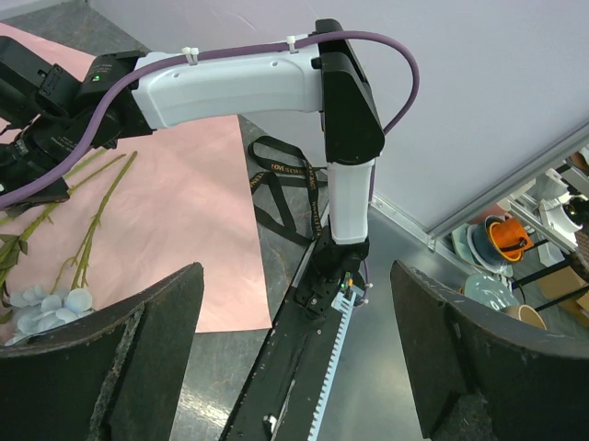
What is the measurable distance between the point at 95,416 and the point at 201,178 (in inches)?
25.01

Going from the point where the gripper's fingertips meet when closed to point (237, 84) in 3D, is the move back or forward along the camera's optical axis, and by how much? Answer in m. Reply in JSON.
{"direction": "forward", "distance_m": 0.185}

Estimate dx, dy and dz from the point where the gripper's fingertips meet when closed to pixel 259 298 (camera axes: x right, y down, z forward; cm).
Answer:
(-6.6, 10.8, 45.0)

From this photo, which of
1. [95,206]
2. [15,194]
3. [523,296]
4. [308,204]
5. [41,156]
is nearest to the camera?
[15,194]

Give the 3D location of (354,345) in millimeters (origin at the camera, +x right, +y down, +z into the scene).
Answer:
(100, 225, 654)

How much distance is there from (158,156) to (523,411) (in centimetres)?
68.6

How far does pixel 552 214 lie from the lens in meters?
1.301

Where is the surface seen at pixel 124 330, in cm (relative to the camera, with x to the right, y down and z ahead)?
(-4.0, 2.5, 8.2)

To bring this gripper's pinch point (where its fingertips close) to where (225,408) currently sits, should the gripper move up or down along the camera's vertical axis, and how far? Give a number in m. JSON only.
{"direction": "down", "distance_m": 0.240}

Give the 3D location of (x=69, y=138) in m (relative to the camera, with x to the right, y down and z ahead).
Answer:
(-0.229, -0.084, 0.354)

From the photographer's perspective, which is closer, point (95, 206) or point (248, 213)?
point (95, 206)

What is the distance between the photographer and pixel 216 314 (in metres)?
0.550

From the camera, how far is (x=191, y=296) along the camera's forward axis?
132 millimetres

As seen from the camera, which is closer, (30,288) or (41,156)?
(41,156)

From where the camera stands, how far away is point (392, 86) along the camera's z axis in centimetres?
73.5

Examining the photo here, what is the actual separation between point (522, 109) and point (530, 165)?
0.417 ft

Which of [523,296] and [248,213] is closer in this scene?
[248,213]

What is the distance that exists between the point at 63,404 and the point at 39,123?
39.7 cm

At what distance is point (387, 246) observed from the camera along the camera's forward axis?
85.0cm

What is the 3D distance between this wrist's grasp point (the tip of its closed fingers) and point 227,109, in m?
0.255

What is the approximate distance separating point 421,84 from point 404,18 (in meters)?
0.128

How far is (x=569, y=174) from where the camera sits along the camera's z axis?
0.832 meters

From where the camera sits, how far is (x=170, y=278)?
0.120 m

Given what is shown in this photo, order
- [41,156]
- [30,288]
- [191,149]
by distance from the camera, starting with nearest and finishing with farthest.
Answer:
[41,156] → [30,288] → [191,149]

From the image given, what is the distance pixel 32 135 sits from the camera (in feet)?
1.189

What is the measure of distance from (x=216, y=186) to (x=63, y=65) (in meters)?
0.358

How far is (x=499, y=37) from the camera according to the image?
0.617m
